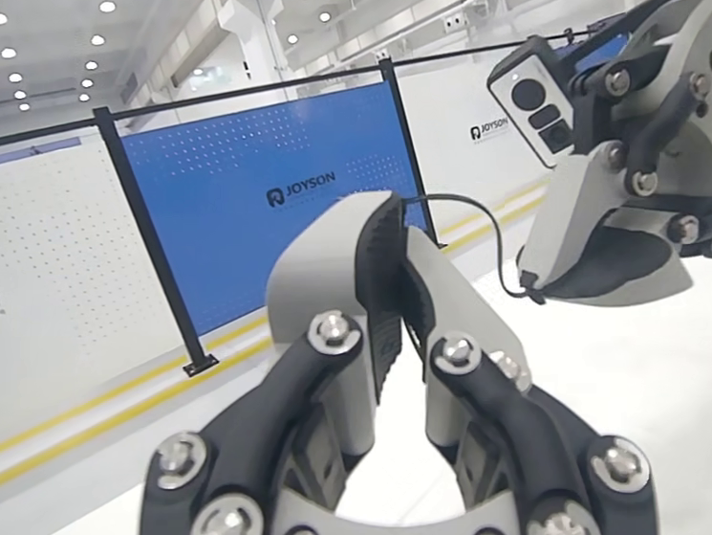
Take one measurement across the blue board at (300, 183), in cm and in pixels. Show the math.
Actual size ≈ 135.2 cm
Edges: (160, 237), (403, 144)
Size in pixels = √((403 - 160)² + (237 - 144)²) = 260 px
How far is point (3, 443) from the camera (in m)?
1.644
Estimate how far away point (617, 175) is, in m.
0.150
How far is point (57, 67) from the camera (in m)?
5.970
